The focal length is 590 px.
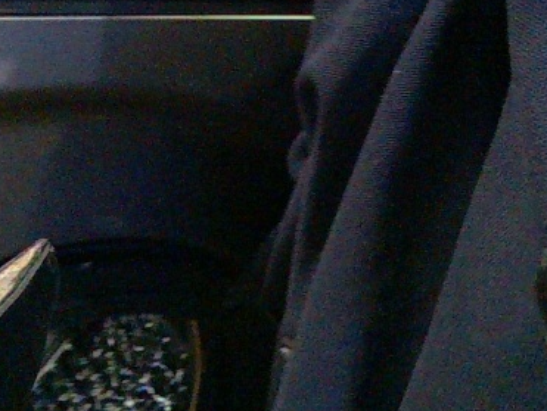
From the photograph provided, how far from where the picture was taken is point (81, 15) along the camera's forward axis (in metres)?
0.237

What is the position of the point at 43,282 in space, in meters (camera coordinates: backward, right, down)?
(-0.094, -0.037, 0.012)

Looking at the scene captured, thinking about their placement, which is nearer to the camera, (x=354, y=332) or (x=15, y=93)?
(x=354, y=332)

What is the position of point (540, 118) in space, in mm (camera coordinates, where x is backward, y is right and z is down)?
(-123, 55, -18)

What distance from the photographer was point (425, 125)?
152mm

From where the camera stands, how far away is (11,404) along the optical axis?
8.6 centimetres

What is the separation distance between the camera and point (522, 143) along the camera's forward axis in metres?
0.129

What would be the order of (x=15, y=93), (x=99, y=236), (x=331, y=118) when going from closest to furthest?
(x=331, y=118)
(x=15, y=93)
(x=99, y=236)

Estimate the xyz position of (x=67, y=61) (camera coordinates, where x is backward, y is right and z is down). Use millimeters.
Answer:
(-240, -87, -61)

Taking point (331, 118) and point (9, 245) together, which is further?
point (9, 245)

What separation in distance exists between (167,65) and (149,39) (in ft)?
0.054

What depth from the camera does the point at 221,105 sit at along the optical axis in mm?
301

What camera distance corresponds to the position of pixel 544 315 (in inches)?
4.09

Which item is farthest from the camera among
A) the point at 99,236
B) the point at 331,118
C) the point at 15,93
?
the point at 99,236

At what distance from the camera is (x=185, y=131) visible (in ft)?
0.992

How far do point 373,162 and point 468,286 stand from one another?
0.040 m

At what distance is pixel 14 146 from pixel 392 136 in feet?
0.570

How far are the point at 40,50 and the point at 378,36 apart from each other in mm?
145

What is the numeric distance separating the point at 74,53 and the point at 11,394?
0.608 ft

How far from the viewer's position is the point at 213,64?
0.280 metres

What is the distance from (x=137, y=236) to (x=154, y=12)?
13.5 centimetres

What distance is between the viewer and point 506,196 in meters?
0.134
